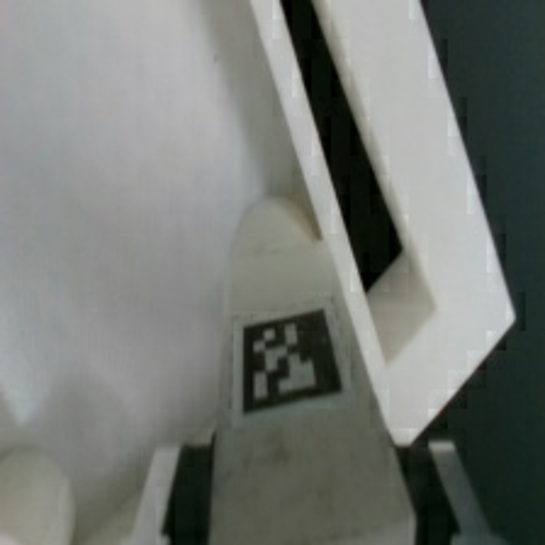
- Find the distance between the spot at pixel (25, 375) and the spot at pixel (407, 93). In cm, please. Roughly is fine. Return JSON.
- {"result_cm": 15}
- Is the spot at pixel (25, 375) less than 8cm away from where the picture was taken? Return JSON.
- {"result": false}
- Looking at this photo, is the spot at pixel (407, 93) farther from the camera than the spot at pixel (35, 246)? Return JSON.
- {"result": false}
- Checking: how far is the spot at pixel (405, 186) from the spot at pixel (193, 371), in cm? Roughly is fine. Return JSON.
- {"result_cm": 9}
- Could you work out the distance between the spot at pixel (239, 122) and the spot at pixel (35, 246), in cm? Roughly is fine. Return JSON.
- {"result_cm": 8}
